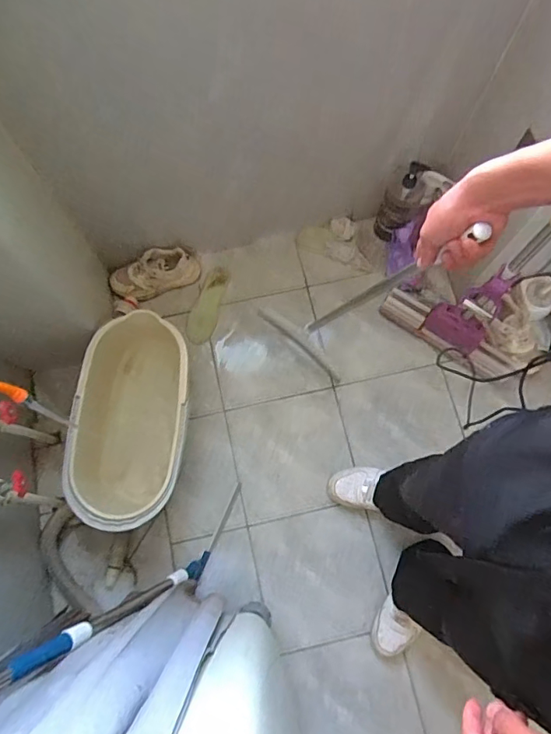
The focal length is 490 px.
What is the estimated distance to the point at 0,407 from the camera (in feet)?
2.998

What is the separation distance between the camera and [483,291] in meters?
1.012

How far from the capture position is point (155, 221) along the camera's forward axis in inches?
47.95

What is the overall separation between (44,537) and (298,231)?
1022 millimetres

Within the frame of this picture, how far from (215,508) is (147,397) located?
1.071 ft

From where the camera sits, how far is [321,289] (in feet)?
4.449

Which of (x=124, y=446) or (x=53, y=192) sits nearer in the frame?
(x=53, y=192)

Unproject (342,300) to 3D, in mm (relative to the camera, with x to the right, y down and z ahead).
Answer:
(187, -185, 1348)

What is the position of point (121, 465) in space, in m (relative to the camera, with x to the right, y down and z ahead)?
(-0.386, 0.246, 1.214)

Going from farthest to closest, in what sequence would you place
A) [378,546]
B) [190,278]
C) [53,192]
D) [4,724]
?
[190,278] → [378,546] → [53,192] → [4,724]

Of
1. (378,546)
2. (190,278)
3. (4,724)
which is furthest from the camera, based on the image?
(190,278)

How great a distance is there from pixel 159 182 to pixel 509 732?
1.130m

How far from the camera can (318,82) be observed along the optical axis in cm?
105.3

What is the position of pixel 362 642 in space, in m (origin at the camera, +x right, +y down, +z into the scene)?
(0.200, 0.637, 1.121)

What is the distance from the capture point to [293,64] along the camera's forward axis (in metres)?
1.002

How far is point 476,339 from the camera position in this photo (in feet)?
3.899

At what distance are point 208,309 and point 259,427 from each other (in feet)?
1.147

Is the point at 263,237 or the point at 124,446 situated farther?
the point at 263,237

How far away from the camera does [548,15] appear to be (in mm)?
902

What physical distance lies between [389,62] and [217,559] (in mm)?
1191

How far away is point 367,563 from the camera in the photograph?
1.166m

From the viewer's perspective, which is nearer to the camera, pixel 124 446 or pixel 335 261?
pixel 124 446

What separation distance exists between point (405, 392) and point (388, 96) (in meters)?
0.710
